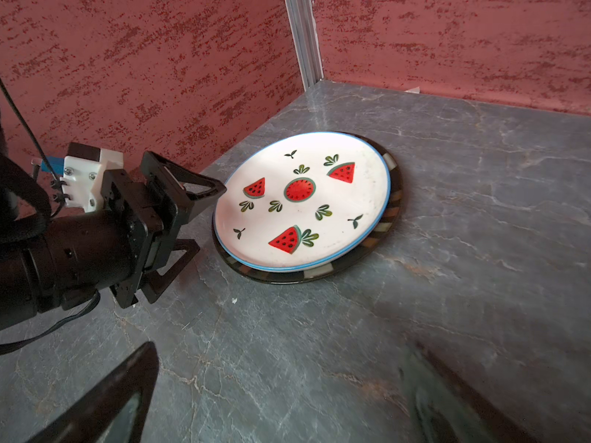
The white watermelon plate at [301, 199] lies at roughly 29.0 cm from the camera.
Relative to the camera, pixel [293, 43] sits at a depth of 51.3 cm.
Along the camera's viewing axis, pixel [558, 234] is 22.2 cm out.
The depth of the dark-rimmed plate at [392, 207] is 24.9 cm.
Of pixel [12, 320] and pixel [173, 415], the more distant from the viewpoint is pixel [173, 415].
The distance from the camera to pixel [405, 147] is 33.2 cm.
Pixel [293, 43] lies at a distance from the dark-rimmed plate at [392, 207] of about 43.9 cm.
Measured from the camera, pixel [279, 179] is 32.4 cm away.
